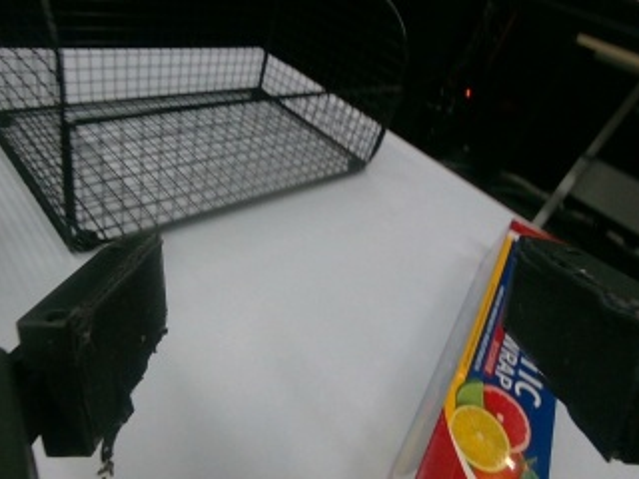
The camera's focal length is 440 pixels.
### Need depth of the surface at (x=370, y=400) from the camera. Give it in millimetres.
269 millimetres

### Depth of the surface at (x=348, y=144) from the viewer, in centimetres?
52.6 centimetres

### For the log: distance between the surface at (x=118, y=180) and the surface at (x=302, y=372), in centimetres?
22.2 centimetres

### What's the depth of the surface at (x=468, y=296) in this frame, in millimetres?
368 millimetres

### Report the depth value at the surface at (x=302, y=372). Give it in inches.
10.6 inches

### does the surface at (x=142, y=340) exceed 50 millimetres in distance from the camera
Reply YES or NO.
YES

